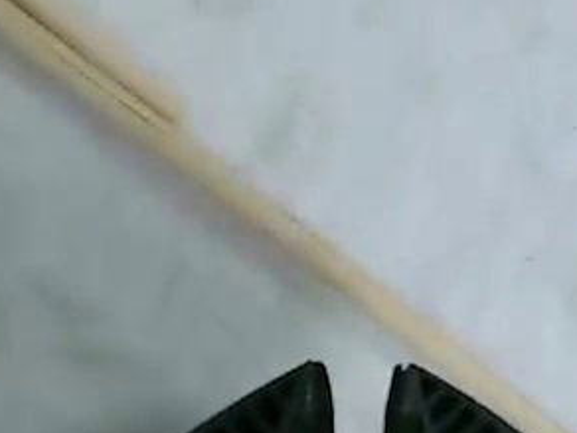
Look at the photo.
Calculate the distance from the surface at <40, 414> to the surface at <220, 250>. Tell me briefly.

Straight line: 4.1 cm.

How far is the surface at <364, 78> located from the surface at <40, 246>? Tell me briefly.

Estimated: 6.6 cm.

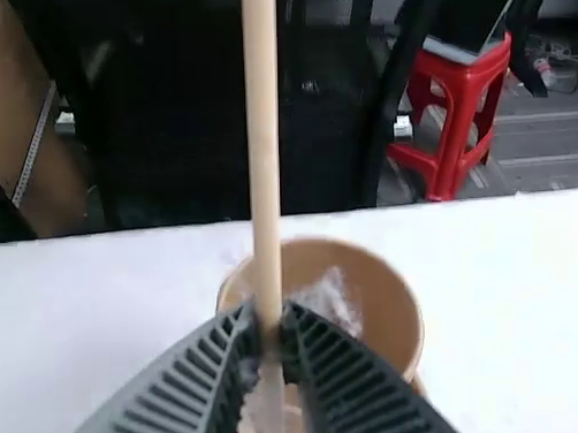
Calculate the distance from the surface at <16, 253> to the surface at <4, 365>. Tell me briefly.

Straight line: 10.7 cm.

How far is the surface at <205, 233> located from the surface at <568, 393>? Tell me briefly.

Estimated: 30.8 cm.

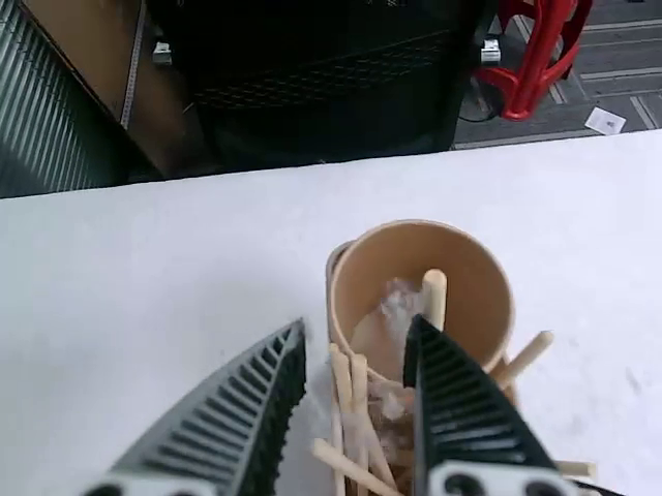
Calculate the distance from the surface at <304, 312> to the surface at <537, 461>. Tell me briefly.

Straight line: 31.6 cm.

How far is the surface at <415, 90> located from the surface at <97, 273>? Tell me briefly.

Estimated: 56.8 cm.

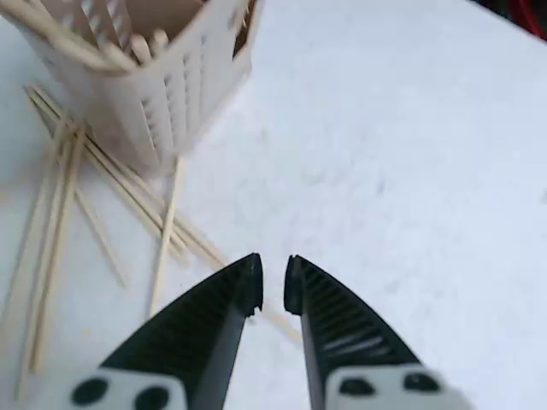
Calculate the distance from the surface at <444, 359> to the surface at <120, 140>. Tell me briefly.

Straight line: 31.1 cm.

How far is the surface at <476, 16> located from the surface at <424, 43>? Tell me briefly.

Estimated: 7.4 cm.

